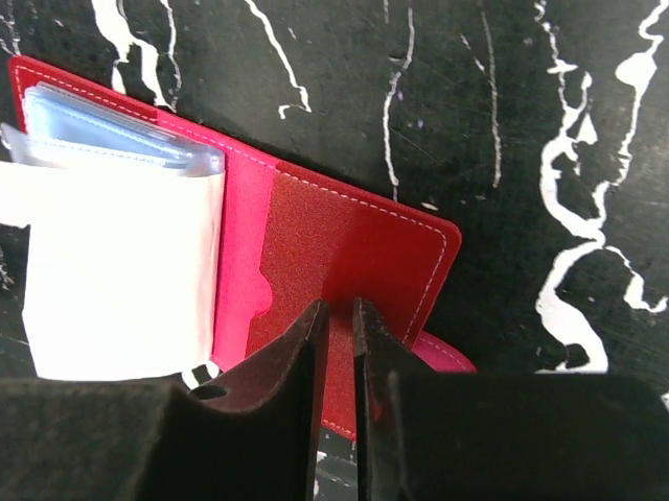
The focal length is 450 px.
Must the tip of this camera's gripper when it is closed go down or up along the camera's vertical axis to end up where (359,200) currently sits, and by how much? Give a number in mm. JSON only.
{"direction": "up", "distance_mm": 34}

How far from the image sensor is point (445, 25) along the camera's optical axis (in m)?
0.10

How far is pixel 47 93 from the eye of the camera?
154 millimetres

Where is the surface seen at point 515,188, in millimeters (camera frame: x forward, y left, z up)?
(116, -48, 16)

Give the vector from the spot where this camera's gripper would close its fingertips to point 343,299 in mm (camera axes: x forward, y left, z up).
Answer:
(2, -2, 3)

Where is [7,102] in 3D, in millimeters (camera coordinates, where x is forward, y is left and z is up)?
(173, 120, 54)

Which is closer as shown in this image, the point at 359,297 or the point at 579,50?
the point at 579,50

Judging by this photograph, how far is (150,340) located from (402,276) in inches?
3.78

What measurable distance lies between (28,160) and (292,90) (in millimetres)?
87

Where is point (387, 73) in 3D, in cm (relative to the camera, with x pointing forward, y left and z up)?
(11.4, -1.4, 4.5)

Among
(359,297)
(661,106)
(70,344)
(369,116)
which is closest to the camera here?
(661,106)

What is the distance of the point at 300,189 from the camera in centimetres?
13.9

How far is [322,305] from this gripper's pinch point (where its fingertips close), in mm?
12

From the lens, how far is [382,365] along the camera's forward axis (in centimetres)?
8.5

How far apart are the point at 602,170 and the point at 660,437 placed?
0.306 feet

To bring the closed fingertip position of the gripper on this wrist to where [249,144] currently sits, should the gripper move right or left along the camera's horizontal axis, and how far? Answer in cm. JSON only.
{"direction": "left", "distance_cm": 2.7}

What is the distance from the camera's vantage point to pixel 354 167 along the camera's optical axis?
0.13 m

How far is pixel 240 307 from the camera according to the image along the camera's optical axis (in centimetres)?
17.5

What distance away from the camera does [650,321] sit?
0.389 feet

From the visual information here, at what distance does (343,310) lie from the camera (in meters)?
0.15

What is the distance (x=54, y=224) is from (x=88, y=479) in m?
0.13

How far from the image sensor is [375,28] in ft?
0.36

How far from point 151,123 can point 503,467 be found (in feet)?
0.49

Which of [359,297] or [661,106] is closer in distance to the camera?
[661,106]

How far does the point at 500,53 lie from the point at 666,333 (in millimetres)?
88

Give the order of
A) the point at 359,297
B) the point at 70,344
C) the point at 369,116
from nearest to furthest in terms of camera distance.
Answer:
the point at 369,116
the point at 359,297
the point at 70,344

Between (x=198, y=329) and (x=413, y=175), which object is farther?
(x=198, y=329)
